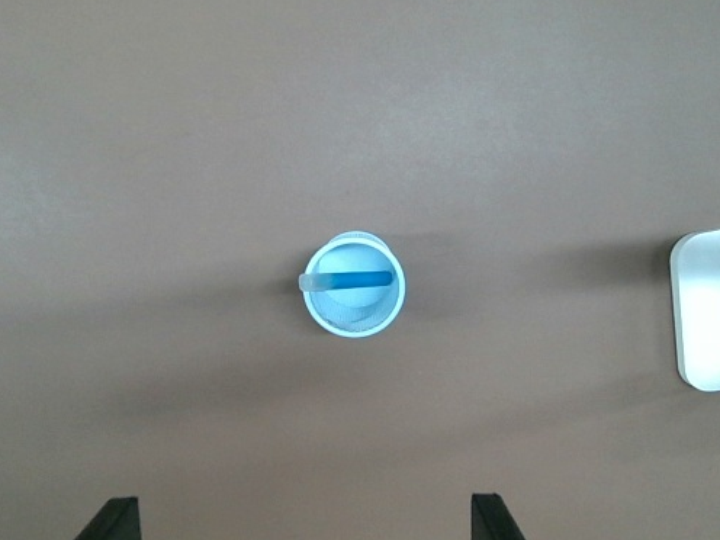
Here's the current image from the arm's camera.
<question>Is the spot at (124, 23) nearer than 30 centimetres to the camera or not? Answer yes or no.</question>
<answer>No</answer>
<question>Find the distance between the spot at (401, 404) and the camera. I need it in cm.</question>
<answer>61.1 centimetres</answer>
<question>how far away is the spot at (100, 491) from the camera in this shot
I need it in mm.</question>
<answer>627 millimetres</answer>
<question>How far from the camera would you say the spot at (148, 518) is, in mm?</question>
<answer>632 millimetres</answer>
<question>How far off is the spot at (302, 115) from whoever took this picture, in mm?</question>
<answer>569 millimetres</answer>
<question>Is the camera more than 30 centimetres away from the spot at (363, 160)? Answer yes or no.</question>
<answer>Yes</answer>
